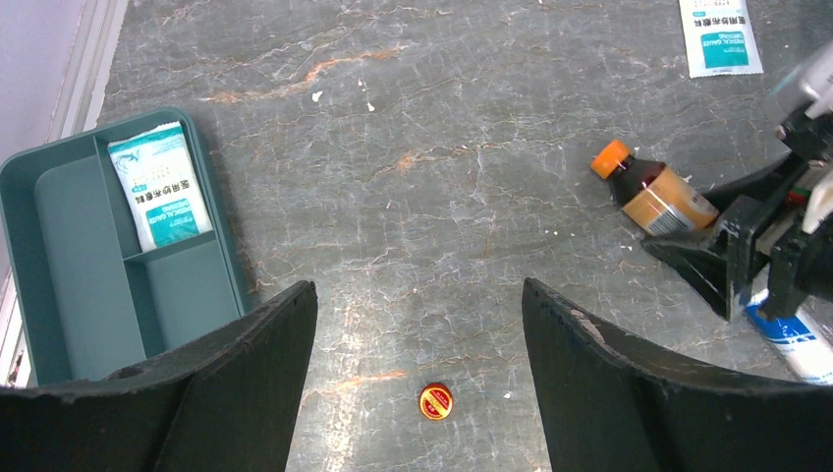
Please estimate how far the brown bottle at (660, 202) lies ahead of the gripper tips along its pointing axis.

Around 12.5 cm.

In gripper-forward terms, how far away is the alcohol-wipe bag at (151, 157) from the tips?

Around 18.8 cm.

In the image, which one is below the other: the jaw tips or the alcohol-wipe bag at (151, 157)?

The jaw tips.

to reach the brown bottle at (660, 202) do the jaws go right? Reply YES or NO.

YES.

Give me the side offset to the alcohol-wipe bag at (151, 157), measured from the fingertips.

Left: 21.7 cm.

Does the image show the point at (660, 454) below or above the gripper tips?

Below.

